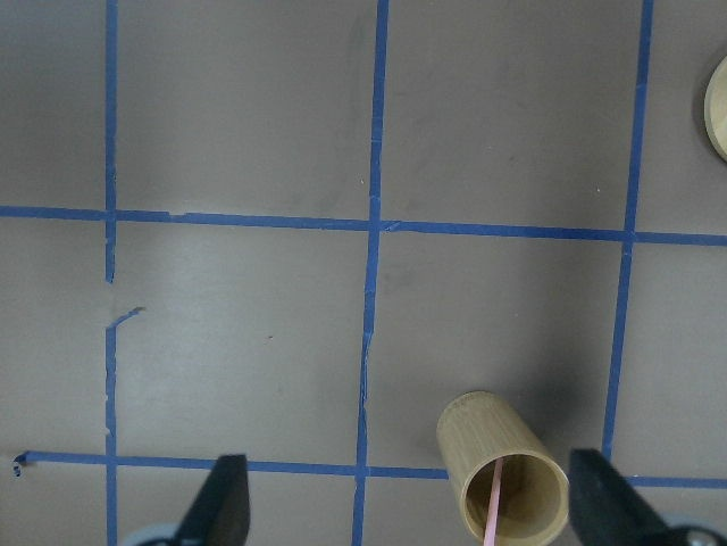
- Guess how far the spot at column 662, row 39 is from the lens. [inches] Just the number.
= 18.5
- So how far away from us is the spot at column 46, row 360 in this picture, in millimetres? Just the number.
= 505
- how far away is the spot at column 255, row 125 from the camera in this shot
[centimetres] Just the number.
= 48.0
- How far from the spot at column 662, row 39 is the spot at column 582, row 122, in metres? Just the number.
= 0.101
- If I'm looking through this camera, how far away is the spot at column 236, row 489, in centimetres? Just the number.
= 13.3
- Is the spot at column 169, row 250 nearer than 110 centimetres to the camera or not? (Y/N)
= Y.
